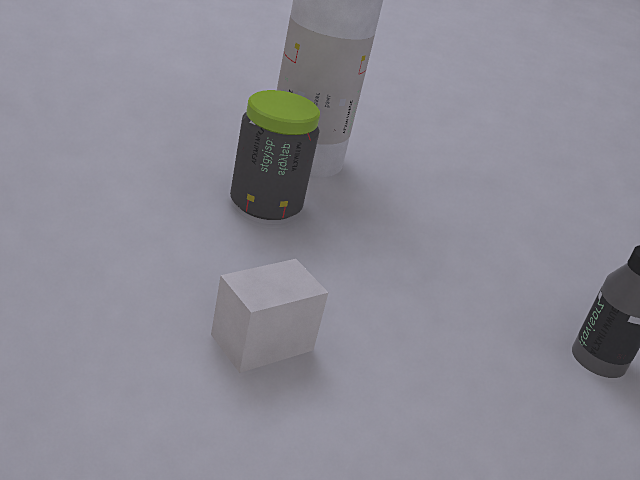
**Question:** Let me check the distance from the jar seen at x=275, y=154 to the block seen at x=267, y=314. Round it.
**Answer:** Roughly 20 cm.

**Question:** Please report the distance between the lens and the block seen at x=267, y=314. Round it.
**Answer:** Roughly 53 cm.

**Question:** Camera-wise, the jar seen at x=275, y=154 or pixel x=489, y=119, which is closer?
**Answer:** The jar seen at x=275, y=154.

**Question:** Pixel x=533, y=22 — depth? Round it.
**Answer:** Roughly 158 cm.

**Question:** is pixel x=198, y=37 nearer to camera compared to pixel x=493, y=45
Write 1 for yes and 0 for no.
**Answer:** 1

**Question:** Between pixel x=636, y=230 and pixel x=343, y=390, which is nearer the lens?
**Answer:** Pixel x=343, y=390.

